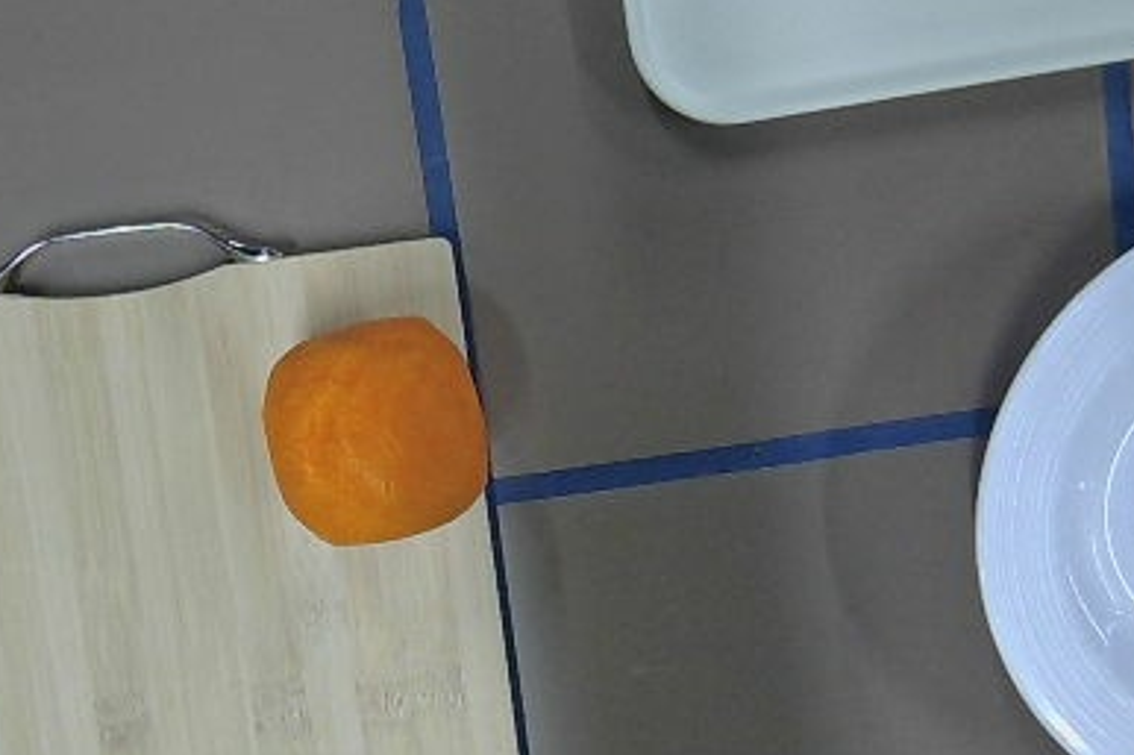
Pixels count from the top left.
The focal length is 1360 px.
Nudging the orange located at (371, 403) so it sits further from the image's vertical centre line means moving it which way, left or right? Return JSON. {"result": "left"}
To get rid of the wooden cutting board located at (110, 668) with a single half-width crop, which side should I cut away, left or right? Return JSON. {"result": "left"}
